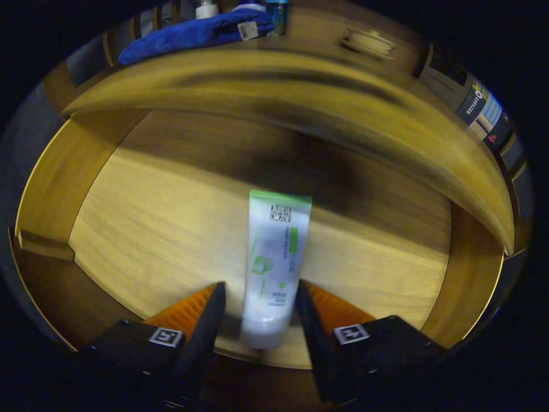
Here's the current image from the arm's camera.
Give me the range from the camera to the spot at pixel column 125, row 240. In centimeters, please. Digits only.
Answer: 13.6
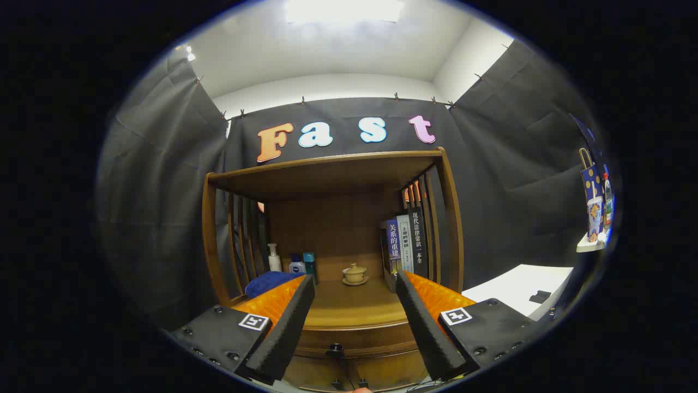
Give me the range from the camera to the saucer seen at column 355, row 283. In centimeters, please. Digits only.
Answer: 52.5
